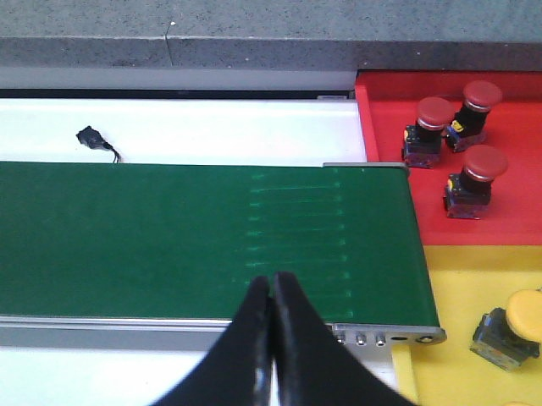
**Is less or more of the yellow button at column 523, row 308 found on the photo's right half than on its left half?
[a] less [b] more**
[b] more

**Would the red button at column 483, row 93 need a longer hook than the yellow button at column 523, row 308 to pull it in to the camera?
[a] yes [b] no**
[a] yes

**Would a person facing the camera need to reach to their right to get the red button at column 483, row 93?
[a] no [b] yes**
[a] no

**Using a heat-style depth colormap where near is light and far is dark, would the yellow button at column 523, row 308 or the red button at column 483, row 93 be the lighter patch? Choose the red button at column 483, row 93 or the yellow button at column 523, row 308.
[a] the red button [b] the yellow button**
[b] the yellow button

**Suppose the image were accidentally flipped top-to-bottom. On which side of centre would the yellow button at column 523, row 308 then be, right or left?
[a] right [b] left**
[a] right

